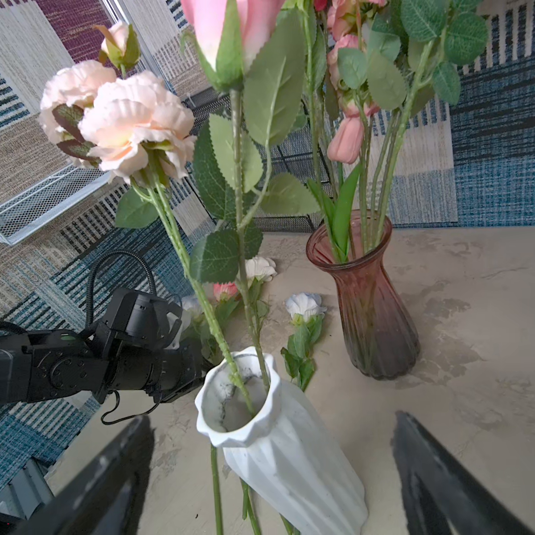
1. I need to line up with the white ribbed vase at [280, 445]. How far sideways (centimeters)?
Right by 0.7 cm
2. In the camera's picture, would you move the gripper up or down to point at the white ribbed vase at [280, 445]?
Down
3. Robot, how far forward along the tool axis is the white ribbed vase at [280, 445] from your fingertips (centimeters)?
~7.6 cm
